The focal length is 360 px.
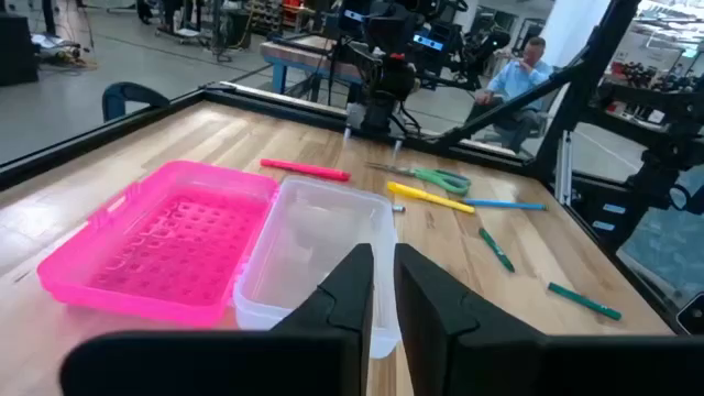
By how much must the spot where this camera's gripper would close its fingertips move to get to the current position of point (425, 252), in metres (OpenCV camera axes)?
(0.072, 0.040, 0.306)

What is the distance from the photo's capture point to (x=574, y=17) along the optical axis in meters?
2.96

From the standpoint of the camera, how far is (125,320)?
259 millimetres

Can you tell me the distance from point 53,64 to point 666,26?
4609 millimetres

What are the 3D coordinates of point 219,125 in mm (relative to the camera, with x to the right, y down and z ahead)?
(-239, -133, 627)

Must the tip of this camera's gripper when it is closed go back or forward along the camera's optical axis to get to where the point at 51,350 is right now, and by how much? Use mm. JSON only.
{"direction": "forward", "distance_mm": 120}

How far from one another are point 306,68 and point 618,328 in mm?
1413

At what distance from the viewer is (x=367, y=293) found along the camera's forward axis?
0.245ft

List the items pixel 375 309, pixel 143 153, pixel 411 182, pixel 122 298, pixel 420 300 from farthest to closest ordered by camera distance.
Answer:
pixel 411 182 > pixel 143 153 > pixel 375 309 > pixel 122 298 > pixel 420 300

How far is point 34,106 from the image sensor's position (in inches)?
89.47

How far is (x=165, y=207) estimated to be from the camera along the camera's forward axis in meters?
0.38

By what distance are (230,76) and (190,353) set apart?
3951 mm

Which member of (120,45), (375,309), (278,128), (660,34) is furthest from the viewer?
(120,45)

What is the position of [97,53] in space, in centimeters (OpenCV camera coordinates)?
(-252.5, -145.3, 345.6)

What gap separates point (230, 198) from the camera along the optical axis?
41.7 cm

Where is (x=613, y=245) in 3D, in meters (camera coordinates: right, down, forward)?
(0.561, 0.097, 0.766)

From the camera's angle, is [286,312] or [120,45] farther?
[120,45]

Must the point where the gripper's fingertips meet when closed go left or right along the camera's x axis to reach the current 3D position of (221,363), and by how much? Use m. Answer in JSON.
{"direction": "left", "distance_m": 0.023}

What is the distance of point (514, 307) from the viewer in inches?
14.19

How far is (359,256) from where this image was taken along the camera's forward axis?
9.4 cm

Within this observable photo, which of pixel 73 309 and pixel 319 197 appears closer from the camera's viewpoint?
pixel 73 309

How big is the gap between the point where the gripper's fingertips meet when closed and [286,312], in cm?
16.5

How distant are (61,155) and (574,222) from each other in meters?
0.73

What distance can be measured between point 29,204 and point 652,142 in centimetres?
103.4

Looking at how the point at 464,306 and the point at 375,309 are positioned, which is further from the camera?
the point at 375,309

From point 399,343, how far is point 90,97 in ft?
10.30

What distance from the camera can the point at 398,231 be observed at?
444mm
